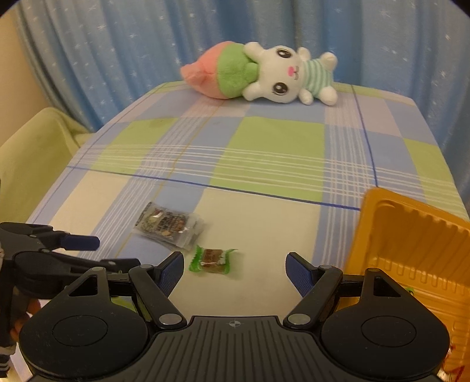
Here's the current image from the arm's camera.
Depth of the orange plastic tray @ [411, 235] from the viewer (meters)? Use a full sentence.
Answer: The distance between the lens and the orange plastic tray @ [411, 235] is 0.149 meters.
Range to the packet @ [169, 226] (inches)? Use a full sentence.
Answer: Measured from the camera, the packet @ [169, 226] is 9.3 inches away.
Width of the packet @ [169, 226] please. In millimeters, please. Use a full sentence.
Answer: The span of the packet @ [169, 226] from edge to edge is 38 millimeters.
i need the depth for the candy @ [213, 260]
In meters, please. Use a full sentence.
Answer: The candy @ [213, 260] lies at roughly 0.207 meters from the camera.
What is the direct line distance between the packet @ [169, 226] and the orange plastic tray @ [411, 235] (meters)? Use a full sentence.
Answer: The vector from the packet @ [169, 226] to the orange plastic tray @ [411, 235] has a length of 0.246 meters.
